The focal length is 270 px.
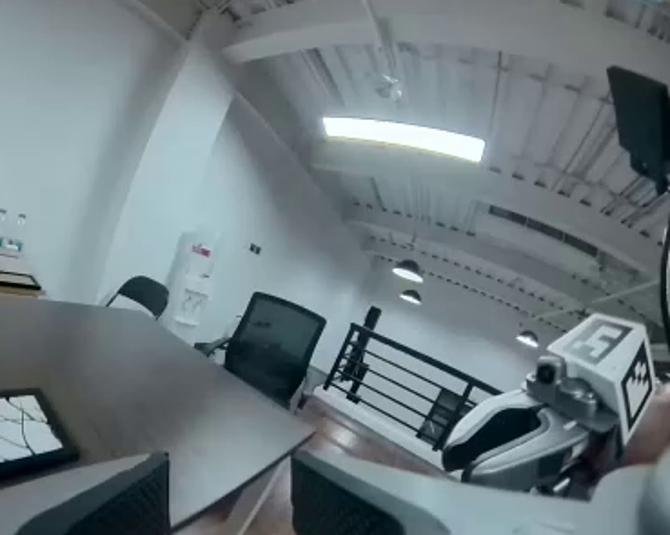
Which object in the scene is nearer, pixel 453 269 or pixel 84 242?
pixel 84 242

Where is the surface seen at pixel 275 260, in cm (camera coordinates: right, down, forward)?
(-71.6, -10.2, 333.9)

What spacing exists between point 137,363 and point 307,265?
374.3cm

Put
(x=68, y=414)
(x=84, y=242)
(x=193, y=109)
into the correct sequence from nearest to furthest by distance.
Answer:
(x=68, y=414), (x=84, y=242), (x=193, y=109)

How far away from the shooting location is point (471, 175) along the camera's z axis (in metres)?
2.554

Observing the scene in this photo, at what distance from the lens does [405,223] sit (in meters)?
4.387

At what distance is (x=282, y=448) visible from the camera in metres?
0.382

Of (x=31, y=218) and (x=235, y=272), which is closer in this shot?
(x=31, y=218)

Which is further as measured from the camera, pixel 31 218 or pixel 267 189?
pixel 267 189

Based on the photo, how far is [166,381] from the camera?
0.417m

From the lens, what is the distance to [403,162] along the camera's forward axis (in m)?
2.786

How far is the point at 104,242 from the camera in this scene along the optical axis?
4.148ft

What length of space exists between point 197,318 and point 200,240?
25.00 inches

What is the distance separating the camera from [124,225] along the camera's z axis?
1310mm

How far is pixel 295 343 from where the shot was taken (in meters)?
1.358

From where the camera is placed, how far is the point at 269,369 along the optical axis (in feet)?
4.166

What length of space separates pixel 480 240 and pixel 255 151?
3.300 m

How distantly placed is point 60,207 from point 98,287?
0.525 m

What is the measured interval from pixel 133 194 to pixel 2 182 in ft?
2.379

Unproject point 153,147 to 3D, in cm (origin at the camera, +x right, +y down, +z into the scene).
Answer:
(-100.0, -77.1, 136.7)

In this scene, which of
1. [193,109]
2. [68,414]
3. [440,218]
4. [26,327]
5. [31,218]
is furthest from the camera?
[440,218]

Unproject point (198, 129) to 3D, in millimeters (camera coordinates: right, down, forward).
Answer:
(-826, -961, 1631)

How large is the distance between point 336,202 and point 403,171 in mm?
1647
